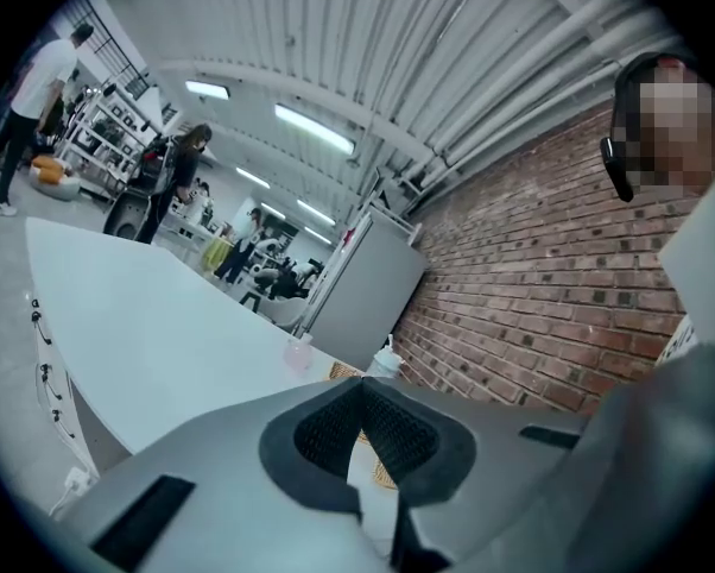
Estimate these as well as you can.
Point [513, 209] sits 0.76 meters from the camera.
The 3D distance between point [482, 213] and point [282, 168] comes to 4.42 meters.
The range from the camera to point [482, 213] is 1.02 meters.
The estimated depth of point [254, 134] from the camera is 2.95 meters.
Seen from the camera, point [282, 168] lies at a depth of 3.68 meters.
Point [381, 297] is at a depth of 1.16 meters.
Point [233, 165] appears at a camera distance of 3.83 meters.
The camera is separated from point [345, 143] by 1.83 meters.
